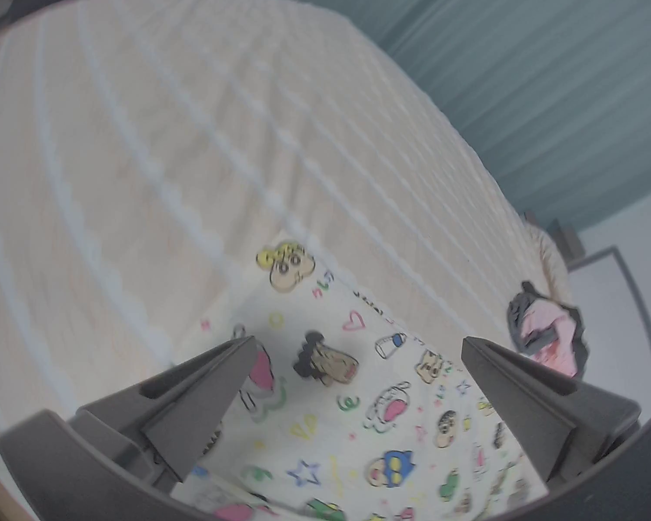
| farther object (pixel (310, 140) | pixel (449, 284)) | pixel (449, 284) |
| farther object (pixel (394, 291) | pixel (157, 251)) | pixel (394, 291) |
| farther object (pixel (322, 408) | pixel (279, 134)) | pixel (279, 134) |
| pixel (548, 265) depth | 76.3 centimeters |
| pixel (310, 140) distance from pixel (548, 265) | 119.4 centimeters |
| Euclidean pixel (394, 291)–pixel (157, 251) | 23.8 centimeters |
| pixel (322, 408) → pixel (279, 134) length | 29.2 centimeters |
